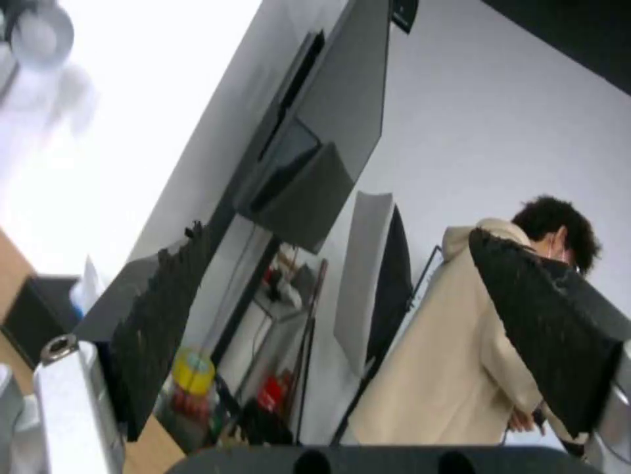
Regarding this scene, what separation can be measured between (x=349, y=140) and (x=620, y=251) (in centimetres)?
241.3

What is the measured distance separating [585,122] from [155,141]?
116.26 inches

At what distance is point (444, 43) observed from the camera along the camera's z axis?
8.666 ft

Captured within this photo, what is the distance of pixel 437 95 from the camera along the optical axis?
2612mm

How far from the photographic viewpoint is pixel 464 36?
8.579 ft

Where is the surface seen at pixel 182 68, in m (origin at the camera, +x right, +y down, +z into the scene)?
(-0.334, -0.312, 0.787)

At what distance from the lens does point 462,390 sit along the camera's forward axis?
82.5cm

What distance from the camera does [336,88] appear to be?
75.4cm

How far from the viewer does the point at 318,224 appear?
49.31 inches

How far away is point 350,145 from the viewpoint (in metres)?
1.08

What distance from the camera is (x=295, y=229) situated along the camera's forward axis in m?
1.04

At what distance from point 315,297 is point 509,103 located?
1.92m

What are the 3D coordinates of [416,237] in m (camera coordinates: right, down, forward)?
(0.803, 0.017, 2.551)

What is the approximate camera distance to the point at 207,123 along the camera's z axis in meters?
0.79

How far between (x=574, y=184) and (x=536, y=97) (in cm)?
57.9

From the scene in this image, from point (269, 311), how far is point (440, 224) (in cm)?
151.1

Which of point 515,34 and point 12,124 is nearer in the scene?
point 12,124

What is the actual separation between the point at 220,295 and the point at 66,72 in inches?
27.25

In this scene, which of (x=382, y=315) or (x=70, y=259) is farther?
(x=382, y=315)

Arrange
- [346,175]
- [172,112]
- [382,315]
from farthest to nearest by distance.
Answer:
[382,315] → [346,175] → [172,112]

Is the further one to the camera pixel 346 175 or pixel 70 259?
pixel 346 175

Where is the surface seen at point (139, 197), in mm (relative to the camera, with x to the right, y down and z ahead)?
(-438, -70, 782)

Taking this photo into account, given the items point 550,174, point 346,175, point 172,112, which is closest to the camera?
point 172,112
